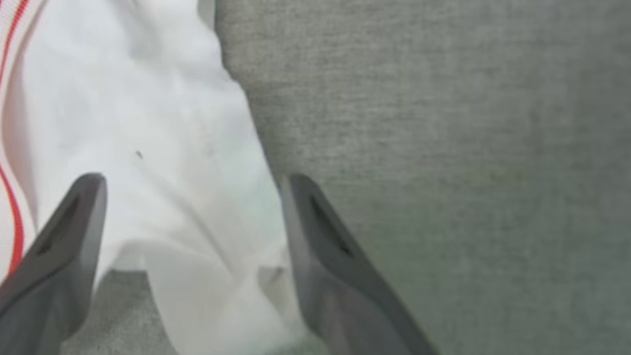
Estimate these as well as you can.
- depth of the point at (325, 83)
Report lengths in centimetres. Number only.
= 12.9
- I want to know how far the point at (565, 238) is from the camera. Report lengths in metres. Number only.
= 0.126
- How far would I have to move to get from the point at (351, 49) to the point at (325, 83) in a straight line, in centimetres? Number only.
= 1.0
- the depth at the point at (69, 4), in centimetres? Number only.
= 13.2
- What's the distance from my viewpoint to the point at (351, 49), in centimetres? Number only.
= 12.8
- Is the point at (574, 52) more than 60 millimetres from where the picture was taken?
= yes
